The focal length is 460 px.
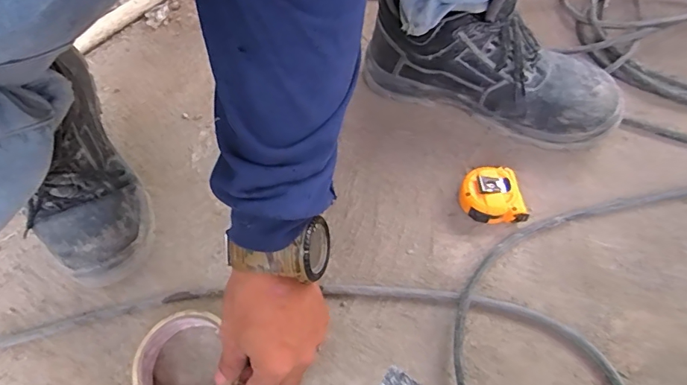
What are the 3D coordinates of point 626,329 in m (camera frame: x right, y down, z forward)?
(0.255, 0.123, 0.417)

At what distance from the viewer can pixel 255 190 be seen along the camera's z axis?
0.960 ft

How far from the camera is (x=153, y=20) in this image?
677mm

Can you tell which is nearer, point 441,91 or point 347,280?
point 347,280

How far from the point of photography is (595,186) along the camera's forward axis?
1.615ft

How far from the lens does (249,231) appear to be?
0.32m

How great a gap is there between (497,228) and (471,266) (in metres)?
0.05

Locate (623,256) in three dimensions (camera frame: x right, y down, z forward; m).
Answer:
(0.274, 0.063, 0.453)

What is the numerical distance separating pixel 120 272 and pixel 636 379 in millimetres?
469

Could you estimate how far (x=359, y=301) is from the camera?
43.6 cm

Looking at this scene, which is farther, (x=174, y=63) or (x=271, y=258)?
(x=174, y=63)

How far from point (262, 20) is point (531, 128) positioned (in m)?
0.37

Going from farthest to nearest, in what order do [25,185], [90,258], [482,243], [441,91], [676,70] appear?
[676,70], [441,91], [482,243], [90,258], [25,185]

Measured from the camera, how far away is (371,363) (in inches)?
15.95

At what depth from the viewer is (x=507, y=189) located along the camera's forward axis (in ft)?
1.53

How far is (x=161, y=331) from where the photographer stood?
1.329 feet

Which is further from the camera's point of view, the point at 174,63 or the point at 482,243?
the point at 174,63

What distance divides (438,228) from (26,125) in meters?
0.37

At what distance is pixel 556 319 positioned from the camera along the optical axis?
42.1cm

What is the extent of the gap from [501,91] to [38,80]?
423 millimetres

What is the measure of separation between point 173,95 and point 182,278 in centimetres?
26.2

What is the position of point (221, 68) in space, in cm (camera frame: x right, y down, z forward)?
(-6.9, -7.1, 25.8)

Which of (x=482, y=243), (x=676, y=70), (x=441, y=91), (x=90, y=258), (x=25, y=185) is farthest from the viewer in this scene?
(x=676, y=70)
